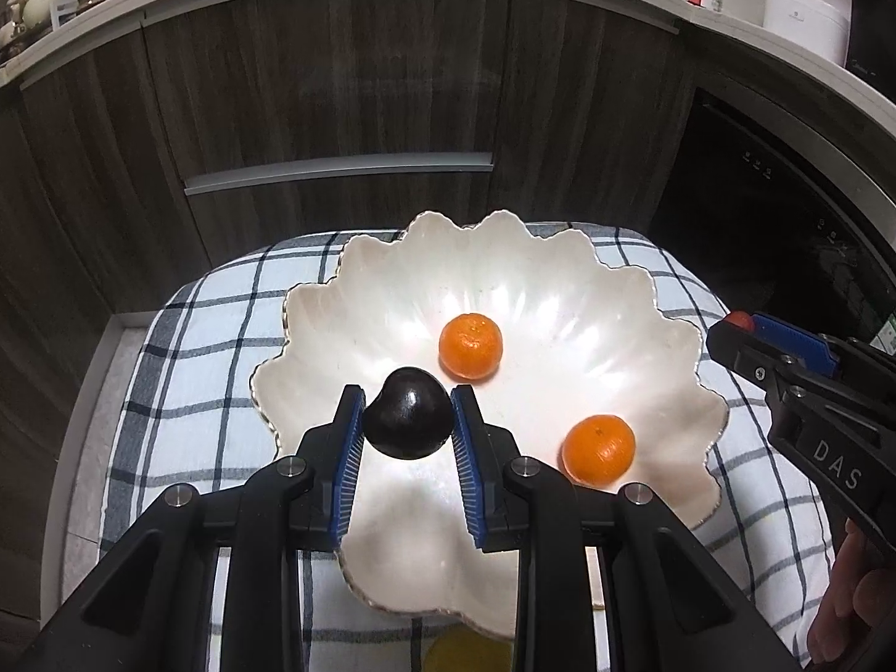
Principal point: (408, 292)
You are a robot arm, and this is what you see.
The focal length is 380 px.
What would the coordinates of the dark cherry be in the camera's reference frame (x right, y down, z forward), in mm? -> (1, 35, 105)
